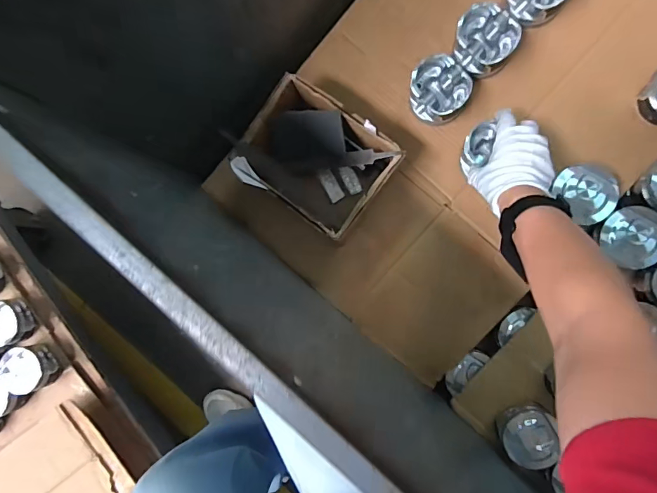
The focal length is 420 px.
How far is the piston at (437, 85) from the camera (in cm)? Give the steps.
Endpoints: (440, 54), (440, 123)
Actual size ≈ 10.3 cm
Size in the image = 123 - 54 = 69 px
Distance = focal length * actual size / size in the image = 420 * 10.3 / 69 = 62.7 cm
